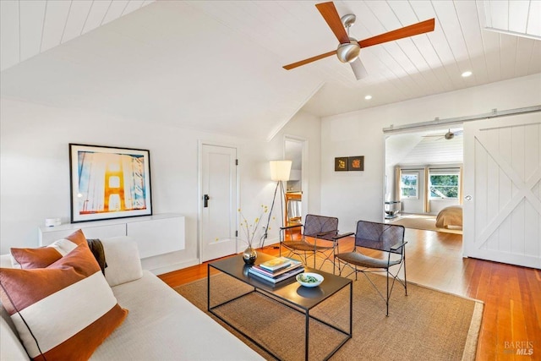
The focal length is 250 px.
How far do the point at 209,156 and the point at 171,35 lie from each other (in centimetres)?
178

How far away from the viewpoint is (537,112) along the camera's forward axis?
3439 millimetres

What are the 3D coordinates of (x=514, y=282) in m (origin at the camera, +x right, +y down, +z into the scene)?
(2.95, 1.24, 2.96)

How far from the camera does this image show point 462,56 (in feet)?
9.95

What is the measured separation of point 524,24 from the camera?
198 centimetres

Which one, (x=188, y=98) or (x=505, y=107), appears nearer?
(x=188, y=98)

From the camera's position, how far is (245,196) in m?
4.28

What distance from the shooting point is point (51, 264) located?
4.29ft

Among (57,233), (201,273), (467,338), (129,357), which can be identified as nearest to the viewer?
(129,357)

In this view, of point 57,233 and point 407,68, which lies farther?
point 407,68

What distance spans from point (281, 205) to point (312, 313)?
2813 mm

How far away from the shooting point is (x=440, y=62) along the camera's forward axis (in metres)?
3.20

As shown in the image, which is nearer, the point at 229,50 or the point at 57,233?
the point at 57,233

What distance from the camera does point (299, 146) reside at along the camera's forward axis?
7008 mm

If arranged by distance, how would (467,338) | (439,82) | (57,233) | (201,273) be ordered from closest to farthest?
(467,338) → (57,233) → (201,273) → (439,82)

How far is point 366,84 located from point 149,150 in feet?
11.0

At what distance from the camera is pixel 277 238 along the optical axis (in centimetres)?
493

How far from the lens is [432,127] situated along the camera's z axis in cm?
439

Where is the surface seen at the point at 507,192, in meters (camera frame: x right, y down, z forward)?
(3.51, 0.18, 3.63)

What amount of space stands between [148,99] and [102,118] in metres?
0.54

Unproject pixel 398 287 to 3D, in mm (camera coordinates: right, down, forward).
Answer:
(1456, 1221, 2789)

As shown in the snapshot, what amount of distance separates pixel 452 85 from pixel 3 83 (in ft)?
18.4

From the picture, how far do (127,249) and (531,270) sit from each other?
4.95 meters
